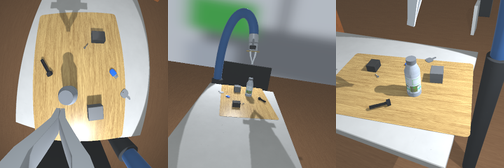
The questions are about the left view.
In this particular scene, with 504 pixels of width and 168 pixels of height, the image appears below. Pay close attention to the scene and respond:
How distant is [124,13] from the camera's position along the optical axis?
34.1cm

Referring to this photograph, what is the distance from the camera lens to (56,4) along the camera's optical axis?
1.057 feet

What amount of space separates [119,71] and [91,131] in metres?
0.232

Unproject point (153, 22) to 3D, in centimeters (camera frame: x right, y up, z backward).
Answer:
(141.9, 110.9, -134.1)

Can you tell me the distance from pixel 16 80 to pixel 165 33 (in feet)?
9.336

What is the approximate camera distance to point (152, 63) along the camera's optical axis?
1.315 m

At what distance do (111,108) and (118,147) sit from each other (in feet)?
0.636

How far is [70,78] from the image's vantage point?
0.322 meters

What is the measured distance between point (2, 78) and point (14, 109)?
20.69 inches

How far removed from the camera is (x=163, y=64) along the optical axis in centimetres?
133.3

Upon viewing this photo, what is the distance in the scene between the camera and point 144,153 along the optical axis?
130.1 centimetres

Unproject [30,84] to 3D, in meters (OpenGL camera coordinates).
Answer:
(-0.190, -0.005, -0.314)

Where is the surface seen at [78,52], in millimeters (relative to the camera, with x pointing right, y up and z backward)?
(-17, 106, -325)

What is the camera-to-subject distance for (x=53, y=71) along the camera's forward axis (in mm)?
319

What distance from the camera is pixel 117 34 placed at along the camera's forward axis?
0.335 m

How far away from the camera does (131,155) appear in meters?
0.274
